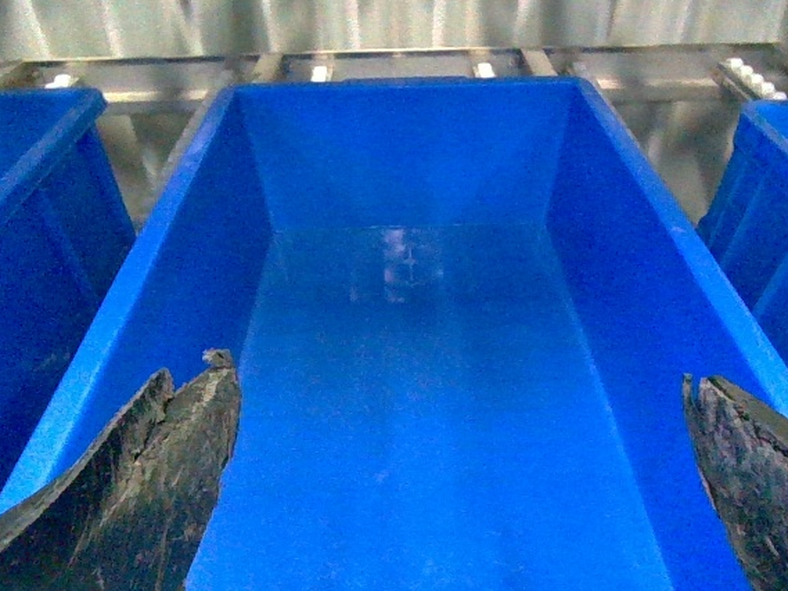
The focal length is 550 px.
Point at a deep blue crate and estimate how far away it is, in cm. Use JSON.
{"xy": [461, 294], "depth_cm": 56.9}
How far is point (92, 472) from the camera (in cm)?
7.2
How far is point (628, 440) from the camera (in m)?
0.42
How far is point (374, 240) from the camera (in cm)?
64.1
